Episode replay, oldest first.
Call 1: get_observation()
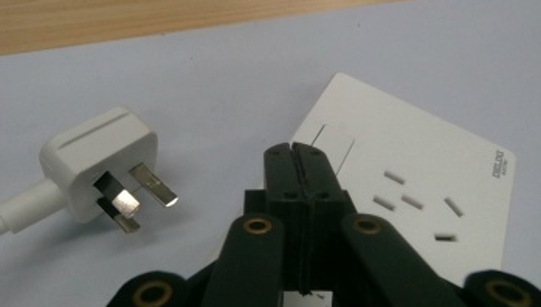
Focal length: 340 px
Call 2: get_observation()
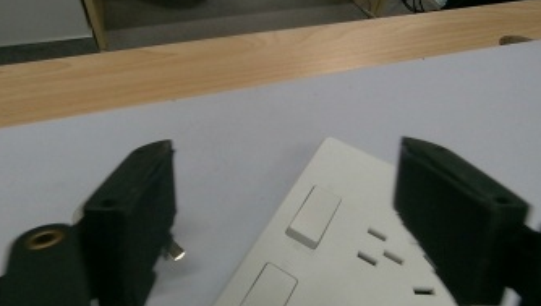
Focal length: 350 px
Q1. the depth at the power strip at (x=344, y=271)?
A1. 141 millimeters

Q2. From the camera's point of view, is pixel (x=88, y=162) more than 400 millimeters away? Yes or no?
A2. no

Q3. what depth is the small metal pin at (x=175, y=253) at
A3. 146 millimeters

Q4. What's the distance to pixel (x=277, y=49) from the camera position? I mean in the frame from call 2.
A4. 314 millimeters

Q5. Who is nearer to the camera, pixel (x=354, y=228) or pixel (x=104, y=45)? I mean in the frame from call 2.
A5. pixel (x=354, y=228)

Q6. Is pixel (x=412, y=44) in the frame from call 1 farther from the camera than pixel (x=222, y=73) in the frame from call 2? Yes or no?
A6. no

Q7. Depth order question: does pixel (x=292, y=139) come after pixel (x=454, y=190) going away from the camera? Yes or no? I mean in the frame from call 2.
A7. yes

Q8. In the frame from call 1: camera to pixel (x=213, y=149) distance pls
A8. 156 millimeters

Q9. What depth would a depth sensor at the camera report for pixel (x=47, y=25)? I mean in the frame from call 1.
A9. 217 millimeters

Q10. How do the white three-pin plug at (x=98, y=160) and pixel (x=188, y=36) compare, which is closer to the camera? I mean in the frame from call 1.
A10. the white three-pin plug at (x=98, y=160)

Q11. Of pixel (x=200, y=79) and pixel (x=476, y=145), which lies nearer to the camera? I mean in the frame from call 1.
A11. pixel (x=476, y=145)

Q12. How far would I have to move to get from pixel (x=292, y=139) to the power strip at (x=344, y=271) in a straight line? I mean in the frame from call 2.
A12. 96 millimeters

